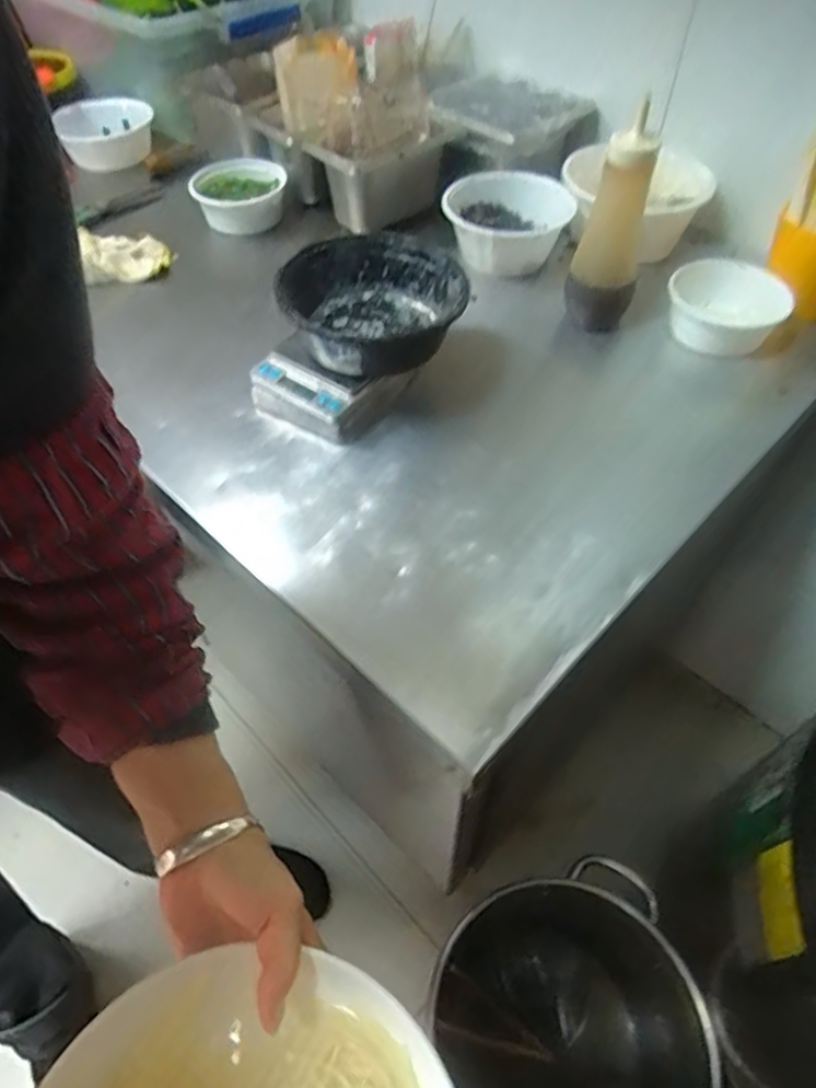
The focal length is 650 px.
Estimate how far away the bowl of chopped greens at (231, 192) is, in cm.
83.6
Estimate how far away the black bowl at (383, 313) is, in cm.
59.7
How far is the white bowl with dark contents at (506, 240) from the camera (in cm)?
76.3
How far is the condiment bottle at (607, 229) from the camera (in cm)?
63.3
